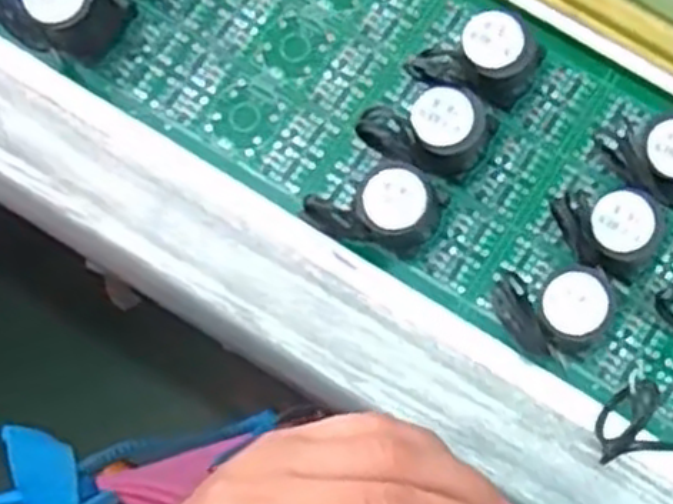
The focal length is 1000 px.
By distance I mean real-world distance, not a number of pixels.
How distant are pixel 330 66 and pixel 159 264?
0.093 m

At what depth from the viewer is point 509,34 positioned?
33.7cm

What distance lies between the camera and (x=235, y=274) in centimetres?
35.2

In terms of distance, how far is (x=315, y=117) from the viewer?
0.373m

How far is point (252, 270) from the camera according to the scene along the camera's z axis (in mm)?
351

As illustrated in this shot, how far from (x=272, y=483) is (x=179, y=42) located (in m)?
0.178

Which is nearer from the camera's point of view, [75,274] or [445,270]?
[445,270]

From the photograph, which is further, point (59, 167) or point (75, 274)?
point (75, 274)

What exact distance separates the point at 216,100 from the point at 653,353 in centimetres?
18.0

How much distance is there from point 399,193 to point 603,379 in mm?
93

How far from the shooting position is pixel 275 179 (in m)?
0.371

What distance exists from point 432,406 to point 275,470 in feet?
0.200

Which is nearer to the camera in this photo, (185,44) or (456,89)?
(456,89)

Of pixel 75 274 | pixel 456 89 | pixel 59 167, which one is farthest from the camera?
pixel 75 274

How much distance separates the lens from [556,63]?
35.8 centimetres

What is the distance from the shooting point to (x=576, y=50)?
14.09 inches

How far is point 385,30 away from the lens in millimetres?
376

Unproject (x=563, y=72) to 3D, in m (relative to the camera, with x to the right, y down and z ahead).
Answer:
(0.082, -0.065, 0.358)

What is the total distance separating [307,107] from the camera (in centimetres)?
37.4

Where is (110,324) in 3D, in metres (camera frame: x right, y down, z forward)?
(-0.219, 0.075, 1.075)

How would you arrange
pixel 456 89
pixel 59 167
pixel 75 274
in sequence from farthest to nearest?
pixel 75 274 → pixel 59 167 → pixel 456 89

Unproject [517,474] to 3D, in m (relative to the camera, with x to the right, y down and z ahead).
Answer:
(0.058, 0.072, 0.318)
